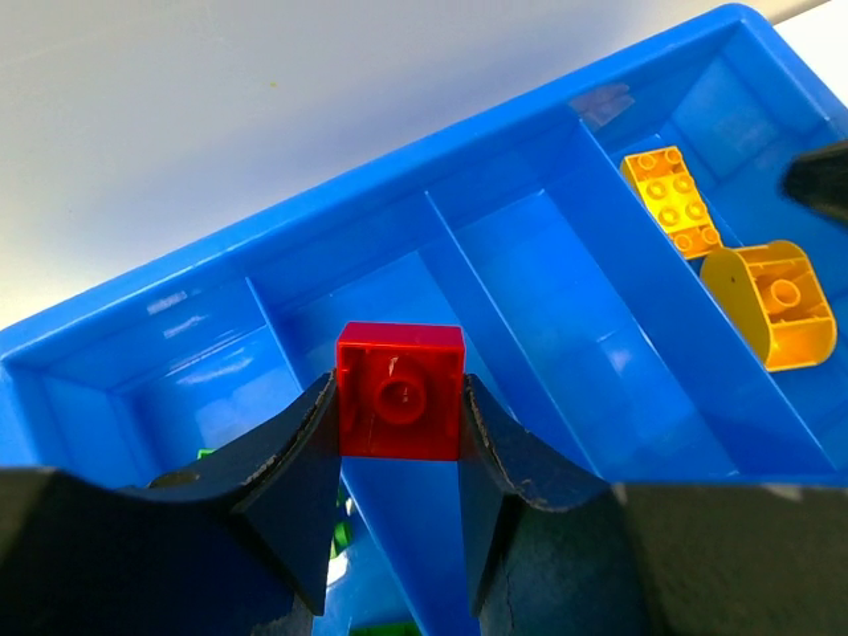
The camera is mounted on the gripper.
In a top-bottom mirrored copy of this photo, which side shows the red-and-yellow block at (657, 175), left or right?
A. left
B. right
B
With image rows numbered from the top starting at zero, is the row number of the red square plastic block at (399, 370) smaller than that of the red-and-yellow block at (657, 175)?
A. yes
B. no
B
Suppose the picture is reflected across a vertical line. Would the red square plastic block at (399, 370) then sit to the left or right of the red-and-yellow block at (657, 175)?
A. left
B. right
B
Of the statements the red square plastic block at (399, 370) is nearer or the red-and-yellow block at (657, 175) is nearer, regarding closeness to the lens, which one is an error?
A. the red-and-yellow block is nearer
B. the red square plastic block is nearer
A
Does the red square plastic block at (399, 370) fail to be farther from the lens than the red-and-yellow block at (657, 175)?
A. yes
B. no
A
